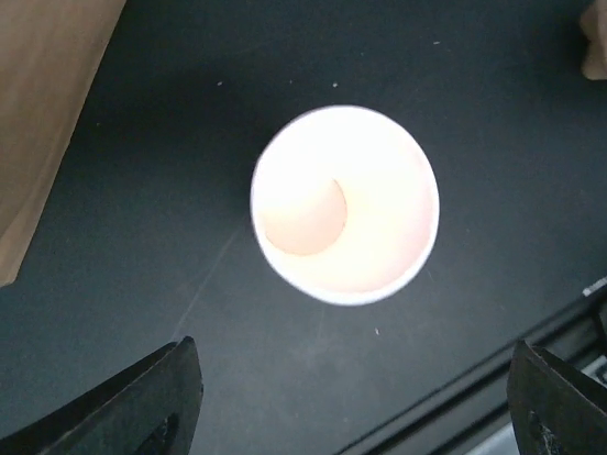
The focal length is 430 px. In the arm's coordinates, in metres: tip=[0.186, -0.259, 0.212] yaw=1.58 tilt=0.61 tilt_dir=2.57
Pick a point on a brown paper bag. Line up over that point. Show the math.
Brown paper bag: at (62, 0)
Going straight down, the gripper lands at: (248, 282)
Offset right in the image ≈ -0.082 m
Offset up in the image ≈ 0.115 m
Image right, in the arm's axes = (cos(yaw), sin(yaw)) = (cos(1.58), sin(1.58)) = (-0.009, 1.000)
Image up, in the arm's axes = (-sin(yaw), cos(yaw)) = (-1.000, -0.009)
Move = offset right * image right + offset up * image up = -0.082 * (-0.009, 1.000) + 0.115 * (-1.000, -0.009) = (-0.114, -0.083) m
New position = tip + move = (0.186, -0.259) + (-0.114, -0.083) = (0.072, -0.342) m
Length of the move = sqrt((-0.114)^2 + (-0.083)^2) = 0.141 m
Lined up to begin with (within 0.02 m)? 0.141 >= 0.02, so no
